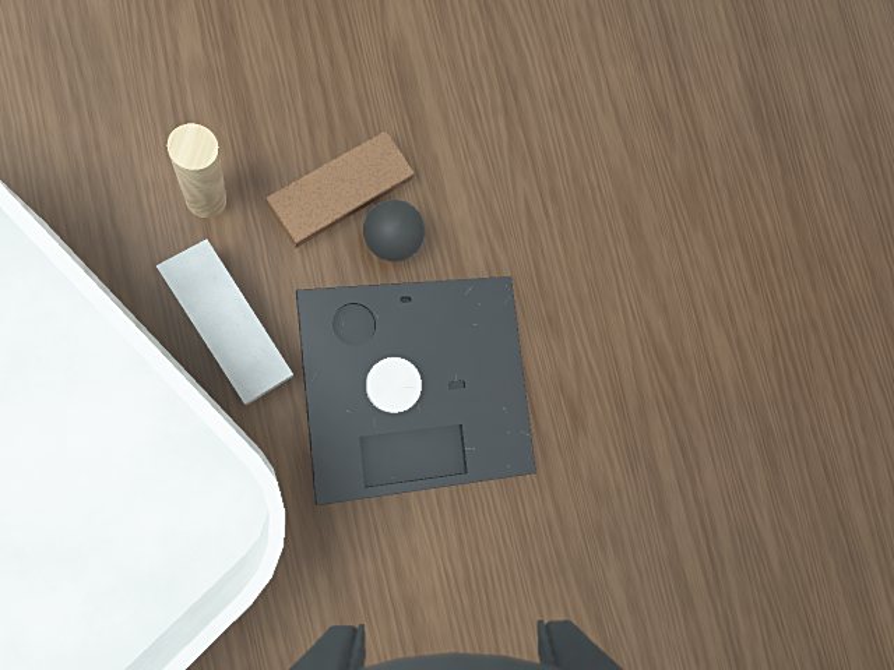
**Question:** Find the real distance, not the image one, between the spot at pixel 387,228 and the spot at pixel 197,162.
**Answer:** 12 cm

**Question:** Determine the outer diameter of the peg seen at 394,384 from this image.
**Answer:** 3 cm

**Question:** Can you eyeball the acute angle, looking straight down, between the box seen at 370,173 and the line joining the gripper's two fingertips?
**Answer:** 34 deg

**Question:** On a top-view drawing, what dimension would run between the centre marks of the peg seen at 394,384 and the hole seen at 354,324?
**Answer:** 5 cm

